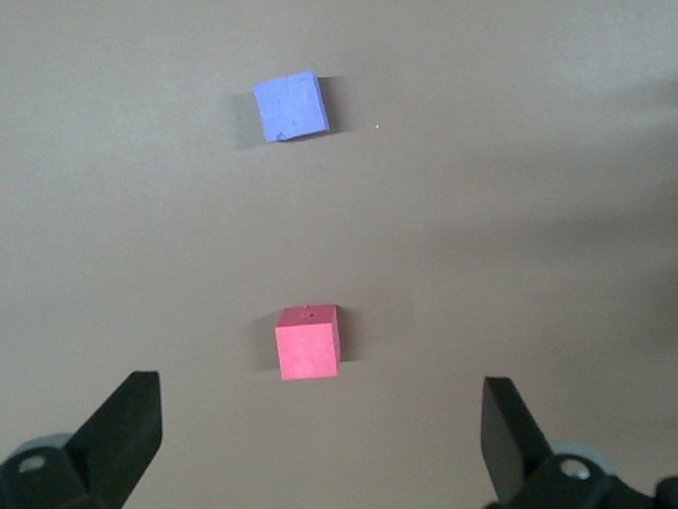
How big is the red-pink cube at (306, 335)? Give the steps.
Real size ≈ 7.6 cm
Edges: (304, 307), (311, 379)
Size in pixels = √((311 − 304)² + (379 − 307)²) = 72 px
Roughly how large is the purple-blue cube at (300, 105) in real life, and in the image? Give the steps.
Real size ≈ 6.7 cm
Edges: (259, 114), (325, 100)
Size in pixels = √((325 − 259)² + (114 − 100)²) = 67 px
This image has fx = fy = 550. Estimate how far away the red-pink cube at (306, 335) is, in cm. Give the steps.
Distance = focal length × real size / size in pixels = 550 × 7.6 / 72 = 58.1 cm
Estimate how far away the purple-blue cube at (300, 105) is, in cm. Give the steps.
Distance = focal length × real size / size in pixels = 550 × 6.7 / 67 = 55.0 cm
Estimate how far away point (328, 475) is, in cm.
65.3
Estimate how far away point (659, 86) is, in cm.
58.5
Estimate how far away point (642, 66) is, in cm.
58.3
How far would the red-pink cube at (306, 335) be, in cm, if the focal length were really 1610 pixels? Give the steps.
Distance = focal length × real size / size in pixels = 1610 × 7.6 / 72 = 169.9 cm
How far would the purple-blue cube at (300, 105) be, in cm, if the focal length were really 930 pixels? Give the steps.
Distance = focal length × real size / size in pixels = 930 × 6.7 / 67 = 93.0 cm
